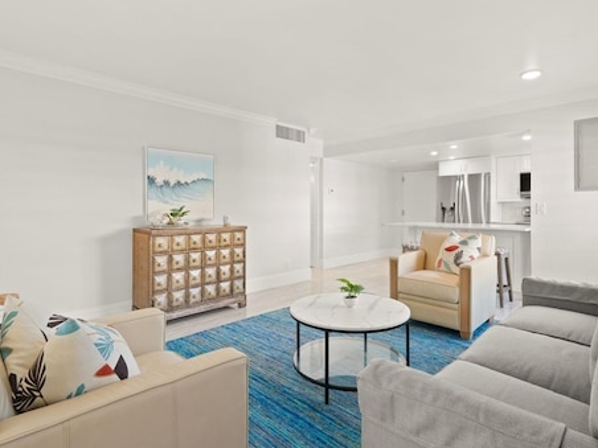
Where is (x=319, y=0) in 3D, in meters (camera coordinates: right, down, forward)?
(0.13, -1.43, 2.26)

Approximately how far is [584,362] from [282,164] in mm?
4421

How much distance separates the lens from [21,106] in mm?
3318

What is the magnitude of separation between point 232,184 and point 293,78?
1780 mm

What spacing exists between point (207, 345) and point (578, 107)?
4.64 meters

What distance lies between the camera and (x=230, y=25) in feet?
8.52

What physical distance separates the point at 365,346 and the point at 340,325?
2.27 feet

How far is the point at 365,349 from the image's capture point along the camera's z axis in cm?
287

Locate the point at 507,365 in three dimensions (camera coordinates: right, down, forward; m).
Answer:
(0.97, 0.65, 1.69)

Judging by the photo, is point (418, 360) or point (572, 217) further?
point (572, 217)

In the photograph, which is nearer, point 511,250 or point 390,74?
point 390,74

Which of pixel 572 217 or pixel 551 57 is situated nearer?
pixel 551 57

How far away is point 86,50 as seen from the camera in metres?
3.07

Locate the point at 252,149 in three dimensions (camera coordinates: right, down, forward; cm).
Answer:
(-66, -106, 510)

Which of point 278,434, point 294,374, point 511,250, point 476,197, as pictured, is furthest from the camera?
point 476,197

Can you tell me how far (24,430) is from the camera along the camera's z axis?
938 mm

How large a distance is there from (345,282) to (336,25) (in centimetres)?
188

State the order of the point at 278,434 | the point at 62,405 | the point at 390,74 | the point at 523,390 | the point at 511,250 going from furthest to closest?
the point at 511,250 > the point at 390,74 > the point at 278,434 > the point at 523,390 > the point at 62,405

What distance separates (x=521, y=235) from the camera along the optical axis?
4725mm

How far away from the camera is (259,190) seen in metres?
5.23

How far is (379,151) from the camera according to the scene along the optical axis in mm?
6027

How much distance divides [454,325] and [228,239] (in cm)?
259

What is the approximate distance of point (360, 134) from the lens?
6122mm
